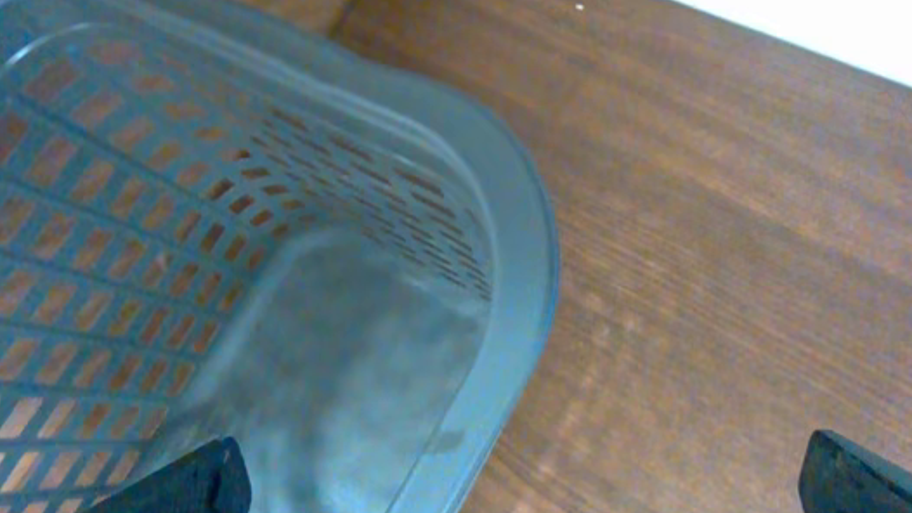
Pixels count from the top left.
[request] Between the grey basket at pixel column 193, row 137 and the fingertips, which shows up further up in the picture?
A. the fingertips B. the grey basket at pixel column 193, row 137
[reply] B
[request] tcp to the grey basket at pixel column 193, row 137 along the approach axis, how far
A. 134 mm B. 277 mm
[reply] B
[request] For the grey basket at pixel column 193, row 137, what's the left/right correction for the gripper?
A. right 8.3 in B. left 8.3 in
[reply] B
